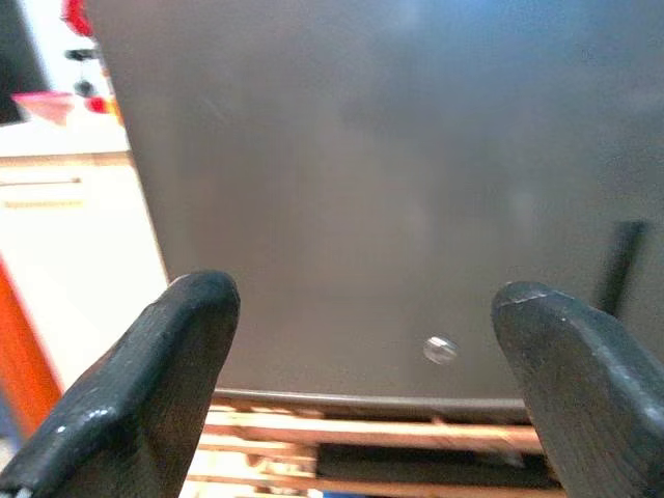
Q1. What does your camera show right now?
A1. A large dark grey panel with a small round silvery fitting fills most of the view, with my gripper in front, a white cabinet at the left and wooden slats below.

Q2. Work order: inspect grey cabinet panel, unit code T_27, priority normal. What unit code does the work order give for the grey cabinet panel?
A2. T_27

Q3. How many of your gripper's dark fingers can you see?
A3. I can see two dark fingers.

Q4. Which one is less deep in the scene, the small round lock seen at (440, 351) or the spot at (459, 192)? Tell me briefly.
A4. That would be the spot at (459, 192).

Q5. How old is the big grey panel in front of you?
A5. I can't tell from the photo.

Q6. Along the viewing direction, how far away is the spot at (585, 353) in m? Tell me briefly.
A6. Maybe 0.070 m.

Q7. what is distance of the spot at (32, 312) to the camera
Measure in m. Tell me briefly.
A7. The camera is 0.969 m from the spot at (32, 312).

